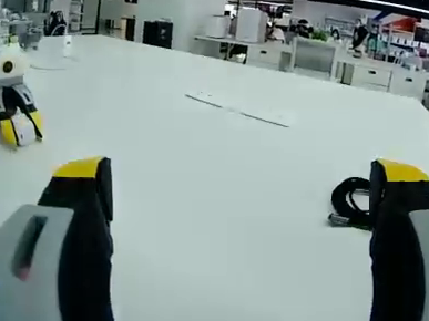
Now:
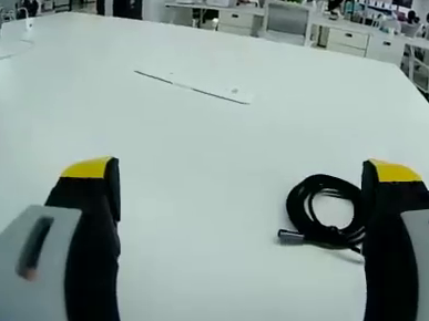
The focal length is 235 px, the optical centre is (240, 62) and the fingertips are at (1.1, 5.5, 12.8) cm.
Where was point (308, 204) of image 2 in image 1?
[349, 197]
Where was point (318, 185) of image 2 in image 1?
[354, 184]
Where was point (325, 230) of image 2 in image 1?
[365, 216]
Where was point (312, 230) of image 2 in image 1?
[354, 216]
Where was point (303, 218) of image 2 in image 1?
[346, 207]
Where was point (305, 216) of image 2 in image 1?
[347, 206]
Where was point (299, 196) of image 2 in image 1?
[342, 192]
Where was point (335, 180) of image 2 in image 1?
[366, 183]
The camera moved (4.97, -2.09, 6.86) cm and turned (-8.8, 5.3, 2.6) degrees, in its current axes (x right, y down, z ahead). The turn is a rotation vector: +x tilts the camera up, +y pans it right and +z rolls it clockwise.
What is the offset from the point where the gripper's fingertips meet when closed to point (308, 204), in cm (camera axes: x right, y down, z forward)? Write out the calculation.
Same point in image 1: (349, 197)
Lens distortion: too large to triangulate
Depth by eye ≈ 20.2 cm
Right of the camera ≈ 7.0 cm
Down from the camera ≈ 14.6 cm
From the fingertips = (right, down, depth) − fingertips = (7.0, 14.6, 20.2) − (1.1, 5.5, 12.8) = (5.9, 9.1, 7.4) cm
Would the fingertips close on that exact spot? no
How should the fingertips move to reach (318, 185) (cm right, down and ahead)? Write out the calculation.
Same point in image 1: (354, 184)
Lens distortion: too large to triangulate
Depth by eye ≈ 22.8 cm
Right of the camera ≈ 8.8 cm
Down from the camera ≈ 13.9 cm
From the fingertips = (right, down, depth) − fingertips = (8.8, 13.9, 22.8) − (1.1, 5.5, 12.8) = (7.7, 8.4, 10.0) cm
Would the fingertips close on that exact spot? no
